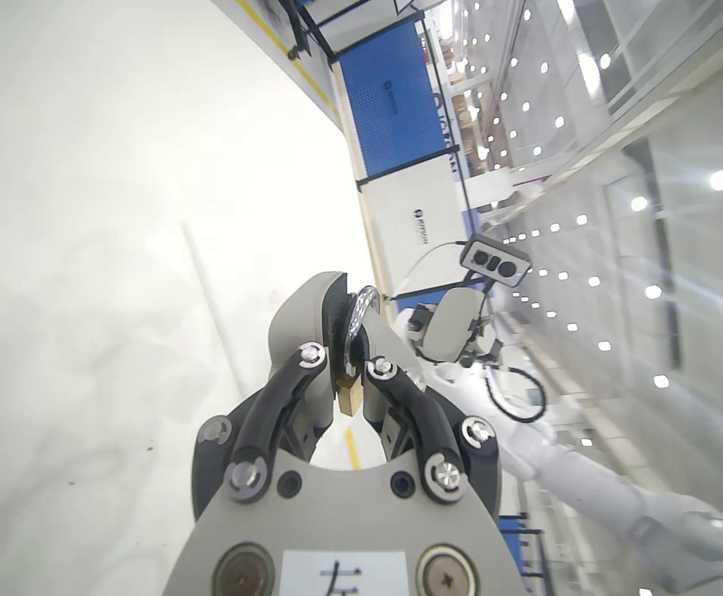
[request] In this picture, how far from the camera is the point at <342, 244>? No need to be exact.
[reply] I'd estimate 54cm.
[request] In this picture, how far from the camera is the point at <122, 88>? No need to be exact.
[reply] I'd estimate 18cm.
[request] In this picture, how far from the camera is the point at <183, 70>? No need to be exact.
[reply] I'd estimate 23cm.
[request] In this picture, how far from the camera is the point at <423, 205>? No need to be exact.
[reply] I'd estimate 290cm.
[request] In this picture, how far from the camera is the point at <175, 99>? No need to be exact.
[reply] I'd estimate 22cm.
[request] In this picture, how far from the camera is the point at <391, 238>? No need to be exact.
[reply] I'd estimate 311cm.
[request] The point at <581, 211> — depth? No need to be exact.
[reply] Somewhere near 470cm.
